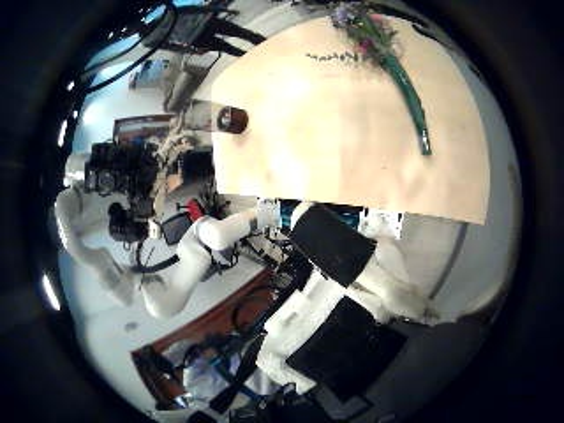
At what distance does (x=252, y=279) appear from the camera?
154.1 cm

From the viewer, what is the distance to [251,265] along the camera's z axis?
180.9 cm

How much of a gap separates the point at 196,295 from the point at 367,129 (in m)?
1.90

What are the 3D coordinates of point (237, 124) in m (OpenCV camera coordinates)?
(-0.169, -0.348, 0.479)

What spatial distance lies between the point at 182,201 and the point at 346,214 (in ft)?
8.56

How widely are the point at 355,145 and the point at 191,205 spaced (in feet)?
6.92

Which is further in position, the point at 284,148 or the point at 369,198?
the point at 284,148

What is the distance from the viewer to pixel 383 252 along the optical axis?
0.20 meters

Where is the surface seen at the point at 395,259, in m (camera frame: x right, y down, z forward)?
(0.220, 0.097, 0.185)

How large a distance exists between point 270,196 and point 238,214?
0.481ft

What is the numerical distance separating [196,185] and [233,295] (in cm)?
210.8

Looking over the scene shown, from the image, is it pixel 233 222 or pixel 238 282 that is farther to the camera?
pixel 238 282

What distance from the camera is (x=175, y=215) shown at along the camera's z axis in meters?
1.80

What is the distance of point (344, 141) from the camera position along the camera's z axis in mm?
323

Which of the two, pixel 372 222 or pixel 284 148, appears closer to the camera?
pixel 372 222

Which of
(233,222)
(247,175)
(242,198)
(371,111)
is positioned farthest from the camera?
(242,198)

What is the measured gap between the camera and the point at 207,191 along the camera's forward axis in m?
2.39

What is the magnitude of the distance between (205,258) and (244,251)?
185.3 cm

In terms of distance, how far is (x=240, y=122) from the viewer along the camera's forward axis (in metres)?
0.48

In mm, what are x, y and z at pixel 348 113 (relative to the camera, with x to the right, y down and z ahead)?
(194, -262, 290)

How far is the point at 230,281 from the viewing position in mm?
1488

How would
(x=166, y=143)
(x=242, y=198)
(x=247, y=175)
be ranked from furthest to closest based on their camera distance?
(x=242, y=198) → (x=247, y=175) → (x=166, y=143)

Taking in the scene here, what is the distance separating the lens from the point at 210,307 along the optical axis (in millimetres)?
1086
